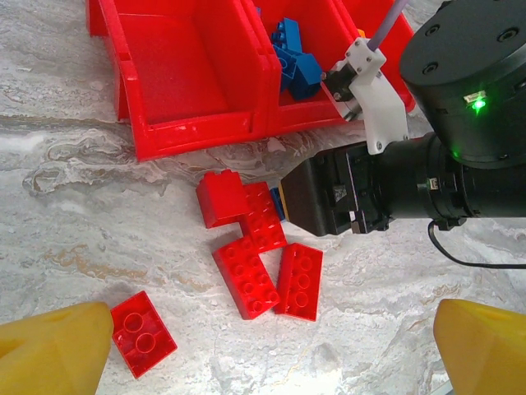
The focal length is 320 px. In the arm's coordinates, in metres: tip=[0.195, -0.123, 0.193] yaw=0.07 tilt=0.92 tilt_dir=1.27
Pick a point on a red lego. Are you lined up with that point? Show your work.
Red lego: pixel (143, 341)
Spot straight below the gripper: (169, 326)
Error right in the image ~ -0.020 m
Error up in the image ~ -0.011 m
Image right, in the arm's axes = (cos(yaw), sin(yaw)) = (cos(0.07), sin(0.07)) = (0.998, 0.070)
Image up, in the arm's axes = (-sin(yaw), cos(yaw)) = (-0.070, 0.998)
Move = error right * image right + error up * image up = -0.020 * (0.998, 0.070) + (-0.011) * (-0.070, 0.998) = (-0.019, -0.012) m
Goal = tip + move = (0.195, -0.123) + (-0.019, -0.012) = (0.176, -0.135) m
Length of the move = sqrt((-0.019)**2 + (-0.012)**2) = 0.022 m
Lined up (within 0.02 m)? 0.022 >= 0.02, so no
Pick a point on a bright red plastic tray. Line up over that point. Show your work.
Bright red plastic tray: pixel (198, 67)
Spot straight below the gripper: (169, 326)
Error right in the image ~ 0.000 m
Error up in the image ~ 0.253 m
Image right, in the arm's axes = (cos(yaw), sin(yaw)) = (cos(0.07), sin(0.07)) = (0.998, 0.070)
Image up, in the arm's axes = (-sin(yaw), cos(yaw)) = (-0.070, 0.998)
Move = error right * image right + error up * image up = 0.000 * (0.998, 0.070) + 0.253 * (-0.070, 0.998) = (-0.018, 0.252) m
Goal = tip + move = (0.195, -0.123) + (-0.018, 0.252) = (0.177, 0.129) m
Length of the move = sqrt((-0.018)**2 + 0.252**2) = 0.253 m
Lined up to begin with (within 0.02 m)? 0.253 >= 0.02, so no
